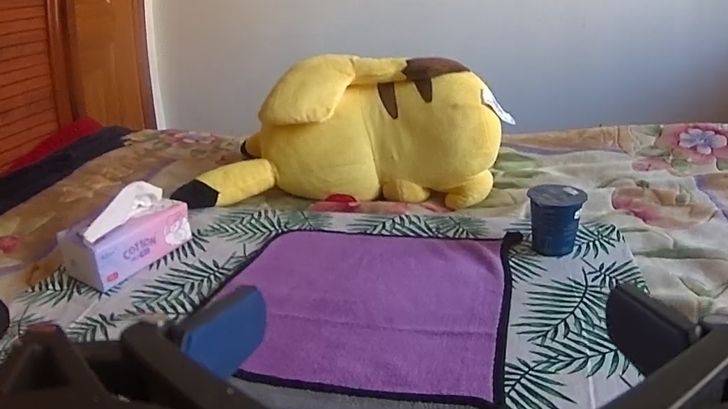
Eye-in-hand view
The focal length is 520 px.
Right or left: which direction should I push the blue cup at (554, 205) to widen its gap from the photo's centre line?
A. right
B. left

A

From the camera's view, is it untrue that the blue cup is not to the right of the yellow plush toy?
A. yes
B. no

A

